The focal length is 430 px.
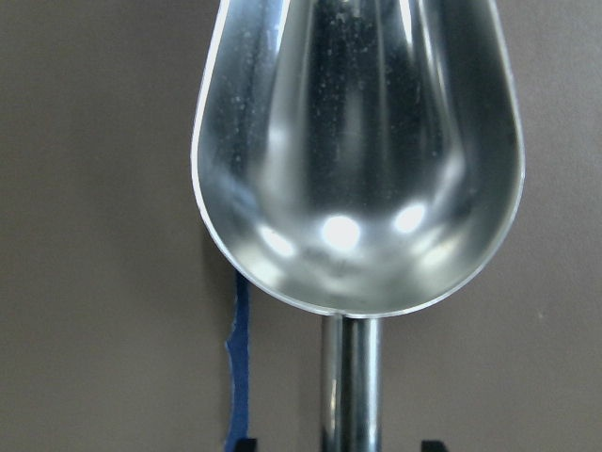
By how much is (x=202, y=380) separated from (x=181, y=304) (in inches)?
1.29

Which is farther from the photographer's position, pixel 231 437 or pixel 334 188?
pixel 231 437

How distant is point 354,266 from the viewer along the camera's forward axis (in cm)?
13.8

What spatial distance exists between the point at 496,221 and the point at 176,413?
0.473ft

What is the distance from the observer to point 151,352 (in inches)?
6.96

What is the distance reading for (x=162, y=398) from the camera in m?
0.178

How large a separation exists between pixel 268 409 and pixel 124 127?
4.99 inches

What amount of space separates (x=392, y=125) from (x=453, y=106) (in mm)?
22

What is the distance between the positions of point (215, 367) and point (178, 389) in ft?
0.059

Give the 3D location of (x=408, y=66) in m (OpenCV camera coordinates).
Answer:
(0.036, -0.054, 0.148)

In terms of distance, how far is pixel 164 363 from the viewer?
17.7cm

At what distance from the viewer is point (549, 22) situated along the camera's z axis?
16.7cm

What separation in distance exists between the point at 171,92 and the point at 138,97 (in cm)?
1.3

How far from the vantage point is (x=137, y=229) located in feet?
0.567

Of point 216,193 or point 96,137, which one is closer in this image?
point 216,193

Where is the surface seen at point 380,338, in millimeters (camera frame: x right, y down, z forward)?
(31, 45, 174)

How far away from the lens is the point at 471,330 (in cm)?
17.6

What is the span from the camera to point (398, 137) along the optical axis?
0.480 ft

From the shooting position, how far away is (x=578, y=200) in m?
0.172

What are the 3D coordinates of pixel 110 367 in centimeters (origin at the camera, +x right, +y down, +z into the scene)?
(-7.8, 5.8, 17.7)
